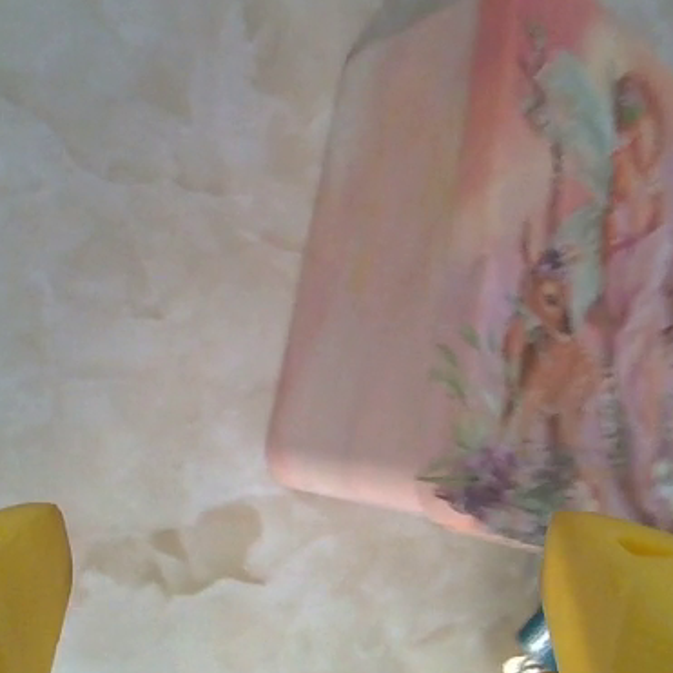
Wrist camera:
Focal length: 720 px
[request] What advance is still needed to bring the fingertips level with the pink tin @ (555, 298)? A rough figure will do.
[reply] Roughly 12 centimetres
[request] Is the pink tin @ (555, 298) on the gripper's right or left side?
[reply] Right
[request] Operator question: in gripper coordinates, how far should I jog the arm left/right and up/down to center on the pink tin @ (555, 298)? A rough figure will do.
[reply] Right 7 centimetres, then down 2 centimetres
